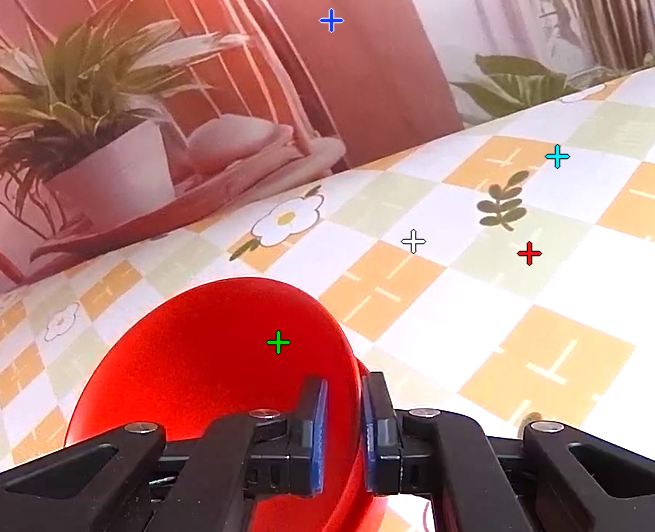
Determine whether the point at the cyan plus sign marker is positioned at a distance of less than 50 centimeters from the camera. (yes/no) yes
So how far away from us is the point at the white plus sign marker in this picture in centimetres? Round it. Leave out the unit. 33
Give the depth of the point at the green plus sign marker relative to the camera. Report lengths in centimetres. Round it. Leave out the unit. 19
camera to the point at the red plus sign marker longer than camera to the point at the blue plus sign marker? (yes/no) no
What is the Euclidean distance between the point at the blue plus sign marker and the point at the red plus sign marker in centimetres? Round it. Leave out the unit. 29
